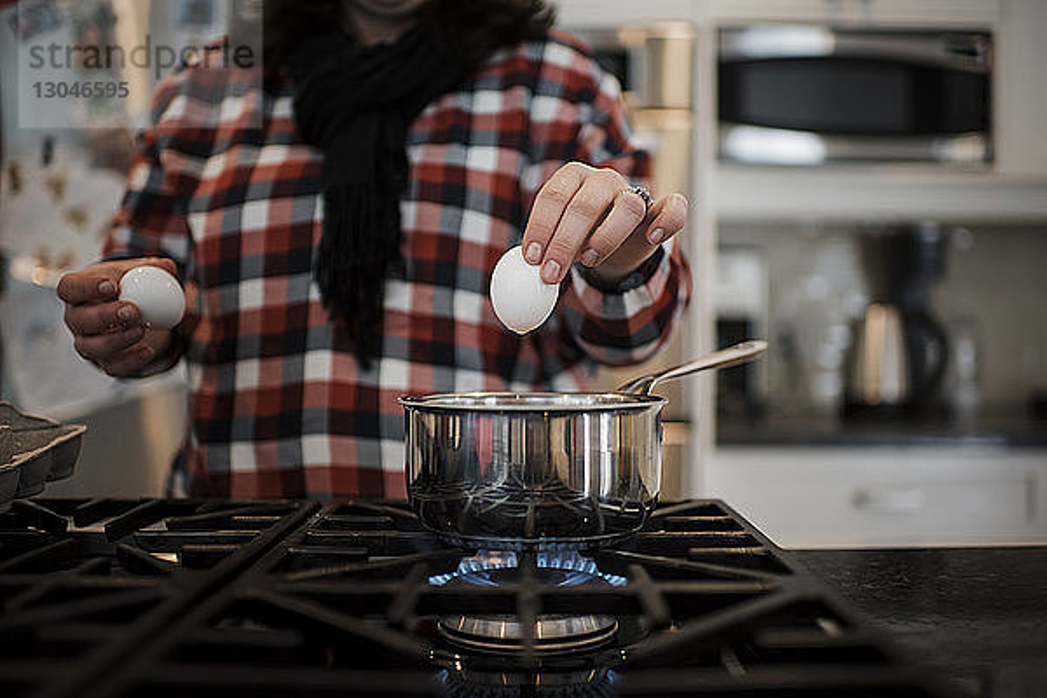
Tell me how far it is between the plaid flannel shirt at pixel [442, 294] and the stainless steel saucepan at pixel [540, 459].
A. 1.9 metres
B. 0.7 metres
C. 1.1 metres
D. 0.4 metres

D.

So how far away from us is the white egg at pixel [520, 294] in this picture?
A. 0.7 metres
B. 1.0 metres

B.

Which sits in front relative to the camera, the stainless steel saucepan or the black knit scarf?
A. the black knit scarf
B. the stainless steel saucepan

B.

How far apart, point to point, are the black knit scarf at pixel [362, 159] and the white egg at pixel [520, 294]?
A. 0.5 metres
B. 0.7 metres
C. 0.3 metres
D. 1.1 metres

C.

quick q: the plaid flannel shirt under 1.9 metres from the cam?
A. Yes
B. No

A.

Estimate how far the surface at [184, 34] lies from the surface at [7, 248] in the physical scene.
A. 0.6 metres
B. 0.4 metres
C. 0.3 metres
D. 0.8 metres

C.

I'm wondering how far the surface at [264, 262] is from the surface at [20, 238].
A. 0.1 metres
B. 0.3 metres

B.

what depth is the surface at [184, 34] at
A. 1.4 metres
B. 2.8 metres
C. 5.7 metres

A.

